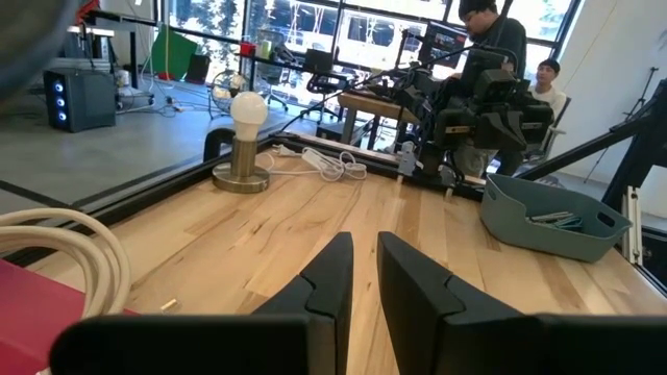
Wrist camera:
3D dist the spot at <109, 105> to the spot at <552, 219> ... 389 centimeters.
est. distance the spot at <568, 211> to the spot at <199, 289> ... 64 centimeters.
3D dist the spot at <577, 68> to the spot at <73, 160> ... 510 centimeters.
